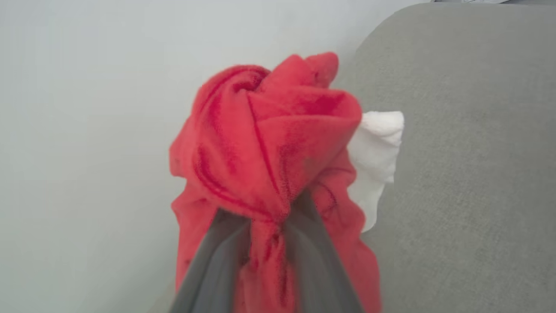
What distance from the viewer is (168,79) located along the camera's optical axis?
42.1 centimetres

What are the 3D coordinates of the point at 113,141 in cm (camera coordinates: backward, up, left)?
(-39.5, 2.1, 22.3)

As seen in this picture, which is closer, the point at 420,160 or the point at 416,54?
the point at 420,160

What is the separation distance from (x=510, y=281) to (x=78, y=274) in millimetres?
527

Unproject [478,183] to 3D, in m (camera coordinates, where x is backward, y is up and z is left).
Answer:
(-0.308, -0.028, -0.213)

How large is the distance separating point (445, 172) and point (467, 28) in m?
0.326

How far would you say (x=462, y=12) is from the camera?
1.753 ft

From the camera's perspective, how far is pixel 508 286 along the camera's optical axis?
24.4 cm

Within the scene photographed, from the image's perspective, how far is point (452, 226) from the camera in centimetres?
28.8

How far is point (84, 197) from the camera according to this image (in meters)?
0.392

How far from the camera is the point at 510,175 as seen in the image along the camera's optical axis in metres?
0.304

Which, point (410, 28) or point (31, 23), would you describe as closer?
point (31, 23)

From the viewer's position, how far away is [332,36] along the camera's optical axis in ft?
2.153

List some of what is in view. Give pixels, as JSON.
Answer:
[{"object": "garment", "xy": [267, 147]}]

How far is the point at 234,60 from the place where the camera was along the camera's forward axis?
1.615 feet

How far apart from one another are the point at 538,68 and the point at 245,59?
0.434m

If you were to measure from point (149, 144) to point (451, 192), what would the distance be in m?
0.400

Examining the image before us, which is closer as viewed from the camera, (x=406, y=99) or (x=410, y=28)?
(x=406, y=99)
